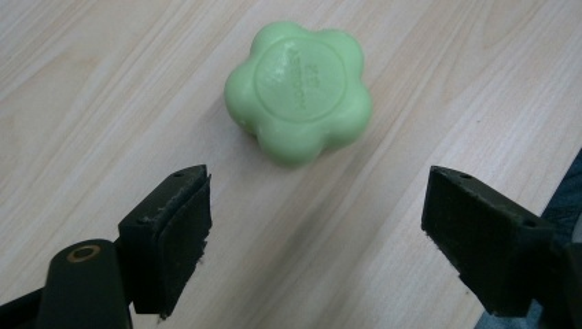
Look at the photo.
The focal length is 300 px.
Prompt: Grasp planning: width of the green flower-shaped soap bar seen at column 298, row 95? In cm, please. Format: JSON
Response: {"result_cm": 6.2}

